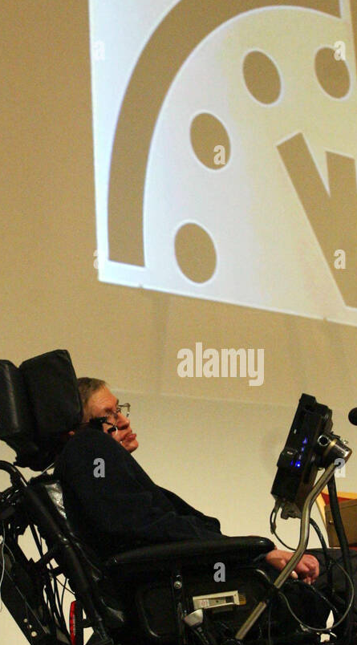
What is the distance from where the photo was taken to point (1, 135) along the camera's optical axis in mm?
3596

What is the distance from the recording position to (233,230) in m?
4.05

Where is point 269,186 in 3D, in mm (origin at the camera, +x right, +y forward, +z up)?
(355, 4251, 530)

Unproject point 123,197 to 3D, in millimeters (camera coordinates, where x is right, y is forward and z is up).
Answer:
(-189, 3801, 432)

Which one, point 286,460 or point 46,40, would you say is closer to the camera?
point 286,460

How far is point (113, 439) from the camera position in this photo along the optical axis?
215cm

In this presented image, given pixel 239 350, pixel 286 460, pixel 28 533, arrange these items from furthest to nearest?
pixel 239 350 > pixel 28 533 > pixel 286 460

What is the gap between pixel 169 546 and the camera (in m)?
1.89

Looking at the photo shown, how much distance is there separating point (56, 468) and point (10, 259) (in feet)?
4.99

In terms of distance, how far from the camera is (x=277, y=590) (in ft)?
6.20

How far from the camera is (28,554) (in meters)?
3.33

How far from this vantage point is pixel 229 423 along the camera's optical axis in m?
3.94

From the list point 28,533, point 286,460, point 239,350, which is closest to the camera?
point 286,460

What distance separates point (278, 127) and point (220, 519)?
5.20 ft

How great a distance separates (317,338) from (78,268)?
3.66ft

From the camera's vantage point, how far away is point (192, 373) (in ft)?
12.7

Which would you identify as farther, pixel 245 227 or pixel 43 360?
pixel 245 227

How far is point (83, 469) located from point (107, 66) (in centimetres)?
220

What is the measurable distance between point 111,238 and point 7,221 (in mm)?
383

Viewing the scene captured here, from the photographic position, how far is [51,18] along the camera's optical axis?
3830mm

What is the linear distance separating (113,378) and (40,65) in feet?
3.59

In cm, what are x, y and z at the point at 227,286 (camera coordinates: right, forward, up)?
(18, 402, 13)

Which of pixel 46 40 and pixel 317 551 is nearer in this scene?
pixel 317 551
